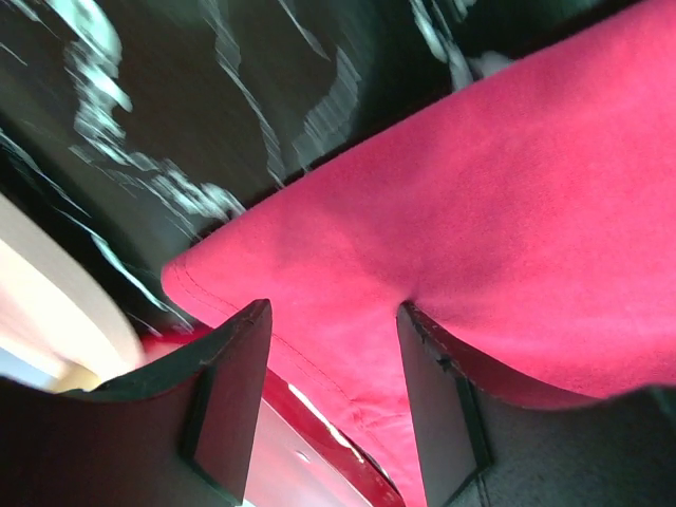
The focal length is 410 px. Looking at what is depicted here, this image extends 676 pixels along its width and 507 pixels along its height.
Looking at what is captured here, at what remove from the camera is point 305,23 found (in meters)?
0.097

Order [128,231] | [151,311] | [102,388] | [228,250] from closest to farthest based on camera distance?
1. [102,388]
2. [228,250]
3. [128,231]
4. [151,311]

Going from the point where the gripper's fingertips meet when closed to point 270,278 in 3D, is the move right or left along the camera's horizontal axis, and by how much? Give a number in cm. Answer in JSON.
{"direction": "left", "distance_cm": 2.4}

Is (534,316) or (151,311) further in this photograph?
(151,311)

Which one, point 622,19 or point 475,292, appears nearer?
point 622,19

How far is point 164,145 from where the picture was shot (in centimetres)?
14.2

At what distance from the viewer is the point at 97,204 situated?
182 mm

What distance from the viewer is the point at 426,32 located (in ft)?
0.292

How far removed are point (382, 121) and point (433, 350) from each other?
5.9 centimetres

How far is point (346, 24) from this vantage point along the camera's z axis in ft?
0.308

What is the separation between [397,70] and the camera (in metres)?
0.097

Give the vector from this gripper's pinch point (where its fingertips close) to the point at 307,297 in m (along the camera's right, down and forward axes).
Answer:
(-0.010, -0.004, 0.011)

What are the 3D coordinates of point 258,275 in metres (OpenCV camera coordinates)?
(-0.031, 0.007, 0.159)

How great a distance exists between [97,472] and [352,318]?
0.119 m

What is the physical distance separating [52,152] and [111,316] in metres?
0.084

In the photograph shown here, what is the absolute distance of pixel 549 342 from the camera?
0.457ft

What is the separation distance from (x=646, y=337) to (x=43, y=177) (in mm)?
244

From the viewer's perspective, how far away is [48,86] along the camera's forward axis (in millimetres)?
144

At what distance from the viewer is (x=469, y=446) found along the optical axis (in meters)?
0.073

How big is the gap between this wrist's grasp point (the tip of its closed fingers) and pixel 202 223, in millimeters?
64

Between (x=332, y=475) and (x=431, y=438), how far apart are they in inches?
7.75

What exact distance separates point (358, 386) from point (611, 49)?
0.162 metres

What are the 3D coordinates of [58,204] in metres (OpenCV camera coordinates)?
(-0.134, -0.025, 0.195)

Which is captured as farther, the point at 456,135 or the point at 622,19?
the point at 456,135

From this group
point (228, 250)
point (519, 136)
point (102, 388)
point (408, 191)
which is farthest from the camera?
point (228, 250)

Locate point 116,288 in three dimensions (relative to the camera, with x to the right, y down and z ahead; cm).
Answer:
(-12.6, 1.8, 23.1)

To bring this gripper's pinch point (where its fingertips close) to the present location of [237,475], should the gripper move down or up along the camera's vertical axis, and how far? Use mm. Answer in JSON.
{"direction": "down", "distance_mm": 34}
